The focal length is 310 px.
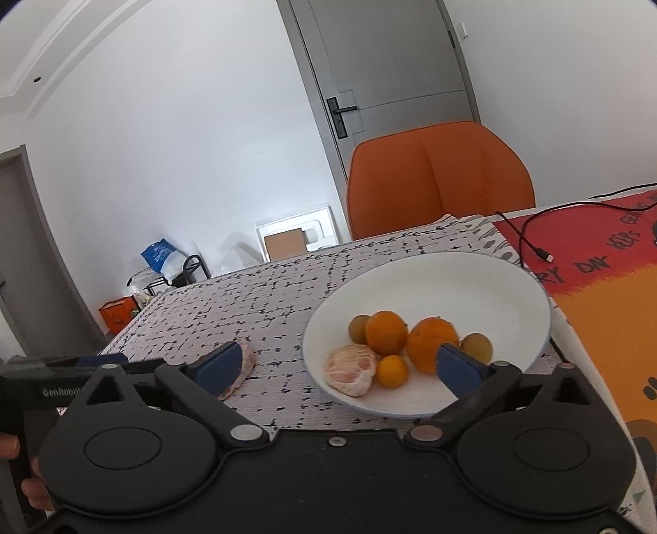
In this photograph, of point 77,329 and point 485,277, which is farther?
point 77,329

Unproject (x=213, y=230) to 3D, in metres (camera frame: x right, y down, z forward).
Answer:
(-0.814, -0.264, 1.888)

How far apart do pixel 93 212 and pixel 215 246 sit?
3.894 feet

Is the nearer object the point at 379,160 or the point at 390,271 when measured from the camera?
the point at 390,271

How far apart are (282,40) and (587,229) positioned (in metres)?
1.716

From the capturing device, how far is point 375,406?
0.581 feet

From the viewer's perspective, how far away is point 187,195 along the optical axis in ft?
5.864

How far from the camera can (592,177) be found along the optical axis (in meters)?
0.665

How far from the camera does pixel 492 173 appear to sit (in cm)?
67.9

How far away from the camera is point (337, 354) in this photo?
9.66 inches

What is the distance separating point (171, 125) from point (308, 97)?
90.2 centimetres

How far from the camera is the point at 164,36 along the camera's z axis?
4.245ft

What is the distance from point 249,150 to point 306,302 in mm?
1539

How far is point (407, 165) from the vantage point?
0.727m

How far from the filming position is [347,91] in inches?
57.30

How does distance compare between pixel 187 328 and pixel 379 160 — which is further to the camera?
pixel 379 160

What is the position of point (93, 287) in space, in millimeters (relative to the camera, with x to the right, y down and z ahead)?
(-2278, 153, 2185)

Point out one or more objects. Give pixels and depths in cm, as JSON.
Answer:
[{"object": "shallow white ceramic bowl", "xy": [472, 279], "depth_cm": 28.6}]
